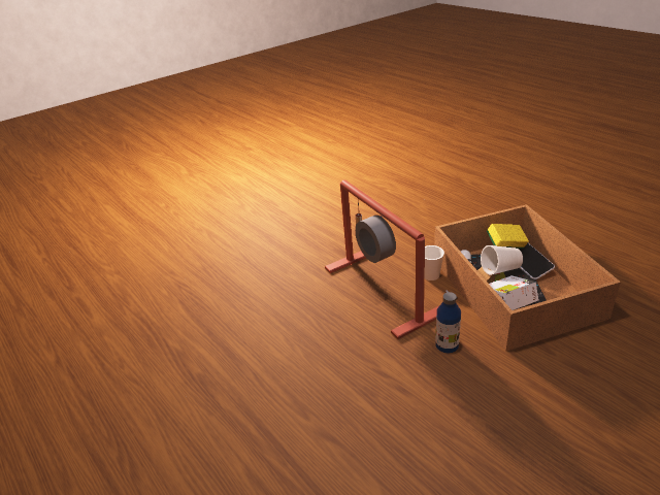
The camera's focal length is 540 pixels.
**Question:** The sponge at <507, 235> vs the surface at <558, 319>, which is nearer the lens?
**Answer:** The surface at <558, 319>

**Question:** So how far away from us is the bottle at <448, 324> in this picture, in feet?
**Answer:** 4.0 feet

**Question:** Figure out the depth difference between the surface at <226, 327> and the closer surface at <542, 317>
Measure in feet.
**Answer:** 0.6 feet

